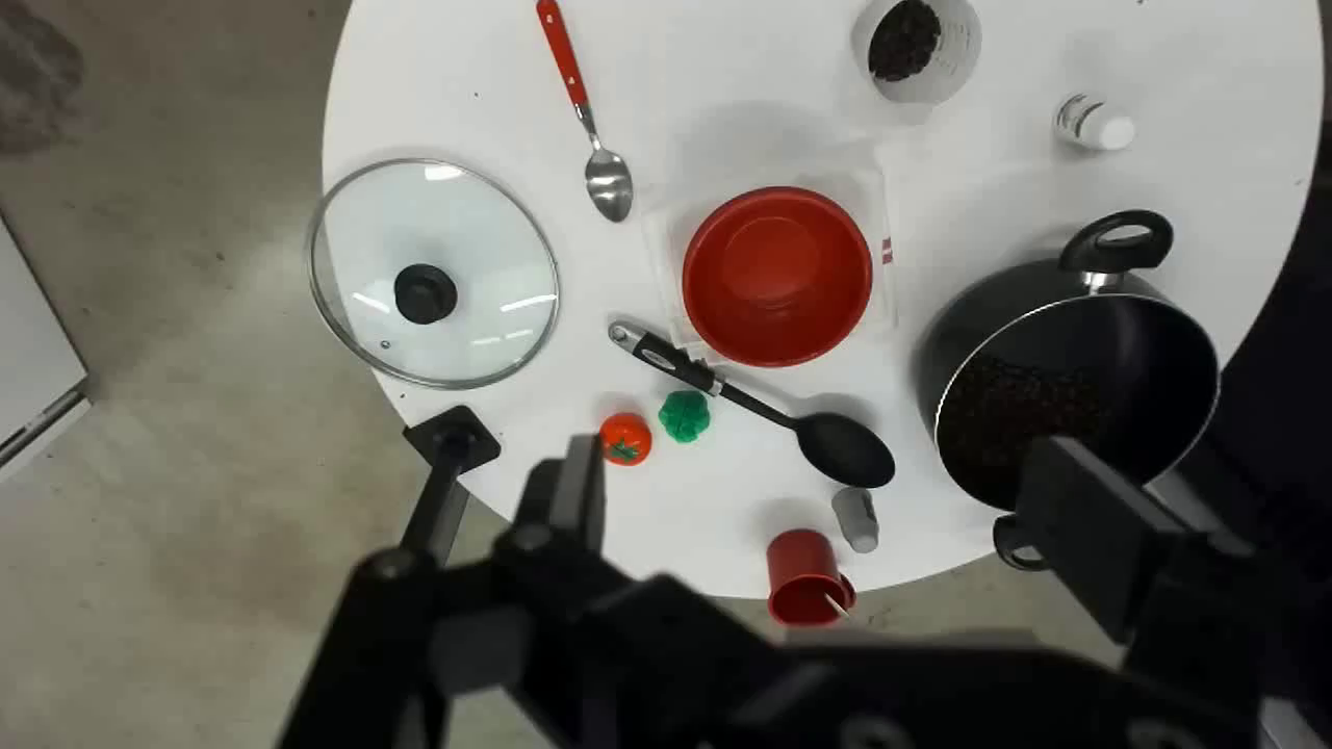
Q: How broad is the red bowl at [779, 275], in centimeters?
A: Probably around 16.4 centimeters.
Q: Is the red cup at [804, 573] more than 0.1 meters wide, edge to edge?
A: no
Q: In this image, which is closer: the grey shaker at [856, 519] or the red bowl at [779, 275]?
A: The red bowl is nearer.
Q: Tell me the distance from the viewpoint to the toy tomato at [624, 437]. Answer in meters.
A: Roughly 0.801 meters.
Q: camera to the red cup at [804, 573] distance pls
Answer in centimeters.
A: Roughly 83.6 centimeters from the viewpoint.
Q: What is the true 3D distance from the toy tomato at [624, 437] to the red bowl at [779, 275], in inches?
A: Best guess: 9.3 inches.
